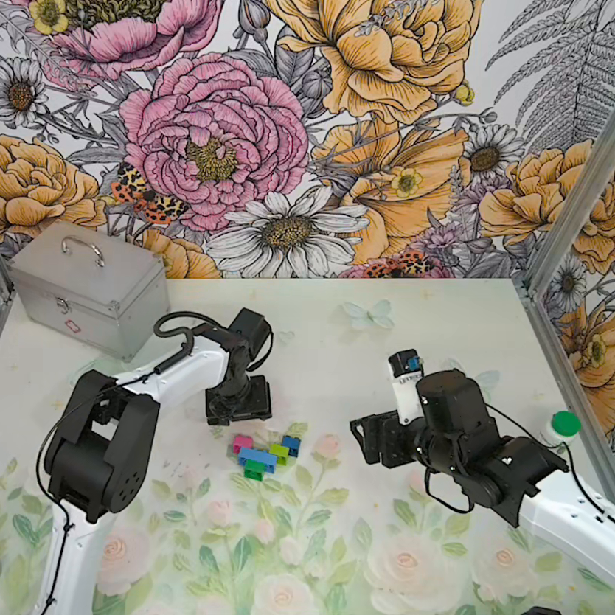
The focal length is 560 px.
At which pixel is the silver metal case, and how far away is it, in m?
(99, 288), 1.024 m
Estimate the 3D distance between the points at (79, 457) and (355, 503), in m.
0.513
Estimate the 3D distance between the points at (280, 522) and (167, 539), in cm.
18.2
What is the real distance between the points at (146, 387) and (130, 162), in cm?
59.0
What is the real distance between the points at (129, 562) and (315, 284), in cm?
70.4
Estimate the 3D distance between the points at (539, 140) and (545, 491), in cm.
73.7
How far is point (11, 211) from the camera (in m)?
1.126
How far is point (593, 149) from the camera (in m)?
1.028
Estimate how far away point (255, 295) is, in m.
1.228
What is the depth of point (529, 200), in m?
1.120
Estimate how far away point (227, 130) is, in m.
0.995
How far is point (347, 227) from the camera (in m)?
1.168
